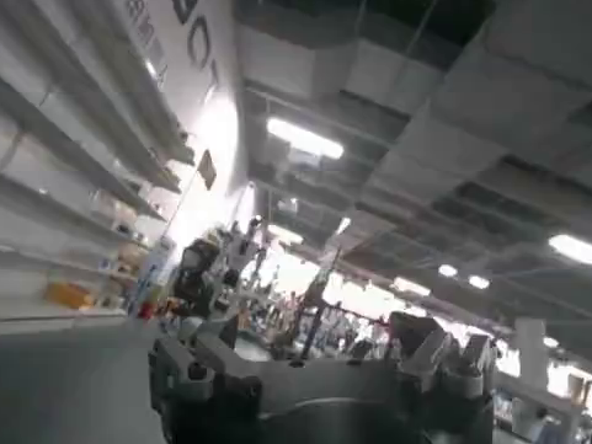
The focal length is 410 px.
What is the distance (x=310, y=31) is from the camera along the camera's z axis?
16.849 ft

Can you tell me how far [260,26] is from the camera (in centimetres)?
519.0

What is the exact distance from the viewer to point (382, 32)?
4.870m

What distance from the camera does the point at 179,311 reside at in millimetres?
6481

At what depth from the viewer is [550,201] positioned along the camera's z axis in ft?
17.925

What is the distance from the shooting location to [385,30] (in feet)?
15.937

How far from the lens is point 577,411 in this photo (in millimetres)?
1831
